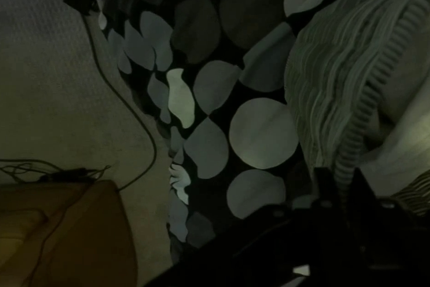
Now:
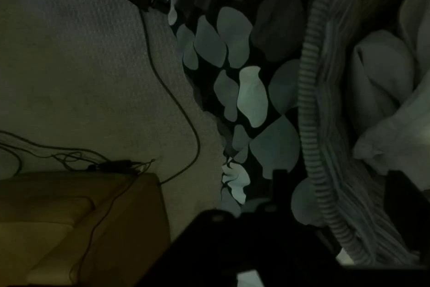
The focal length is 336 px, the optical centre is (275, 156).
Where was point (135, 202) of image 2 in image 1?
[90, 210]
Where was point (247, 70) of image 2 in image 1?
[173, 72]
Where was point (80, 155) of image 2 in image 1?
[30, 167]
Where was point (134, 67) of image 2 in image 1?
[81, 72]
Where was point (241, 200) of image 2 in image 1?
[186, 201]
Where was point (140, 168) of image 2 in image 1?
[96, 176]
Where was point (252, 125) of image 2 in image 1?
[184, 126]
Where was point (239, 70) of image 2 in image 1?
[166, 73]
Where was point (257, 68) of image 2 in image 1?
[180, 70]
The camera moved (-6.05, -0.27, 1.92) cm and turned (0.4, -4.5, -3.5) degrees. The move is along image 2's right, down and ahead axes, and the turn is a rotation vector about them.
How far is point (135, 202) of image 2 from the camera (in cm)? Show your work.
In image 1: (90, 210)
Lens distortion: small
Without the rotation = (90, 210) rotated by (-0.4, 4.5, 3.5) degrees = (120, 200)
Shift in x = 120 − 135 = -15 px
Pixels from centre = 120 − 275 = -155 px
Depth = (focal length × move right − pixels from centre × move ahead) ÷ shift = (336 × (-6.05) − (-155) × 1.92) ÷ (-15) = (-2032.8 − (-297.6)) ÷ (-15) = -1735.2 ÷ (-15) = 115.7 cm
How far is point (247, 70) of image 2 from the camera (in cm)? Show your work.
In image 1: (173, 72)
Lens distortion: small
Without the rotation = (173, 72) rotated by (-0.4, 4.5, 3.5) degrees = (206, 71)
Shift in x = 206 − 247 = -41 px
Pixels from centre = 206 − 275 = -69 px
Depth = (focal length × move right − pixels from centre × move ahead) ÷ shift = (336 × (-6.05) − (-69) × 1.92) ÷ (-41) = (-2032.8 − (-132.48)) ÷ (-41) = -1900.32 ÷ (-41) = 46.3 cm
